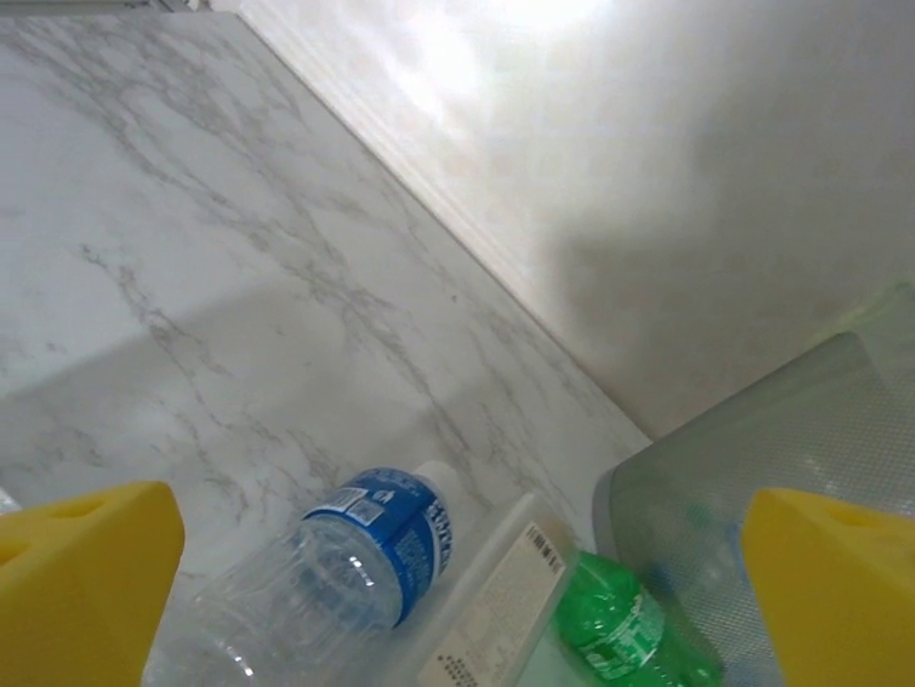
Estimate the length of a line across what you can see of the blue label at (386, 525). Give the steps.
Physical span ≈ 5.8 cm
Edges: (348, 482), (434, 578)
Span in the image = √((434 - 348)² + (578 - 482)²) = 129 px
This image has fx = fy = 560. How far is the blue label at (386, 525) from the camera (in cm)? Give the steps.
Distance = focal length · physical span / span in the image = 560 · 5.8 / 129 = 25.2 cm
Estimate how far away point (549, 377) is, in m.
0.566
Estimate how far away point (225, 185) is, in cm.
38.3
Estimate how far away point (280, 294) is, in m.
0.363
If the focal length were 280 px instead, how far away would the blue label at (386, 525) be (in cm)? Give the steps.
Distance = focal length · physical span / span in the image = 280 · 5.8 / 129 = 12.6 cm
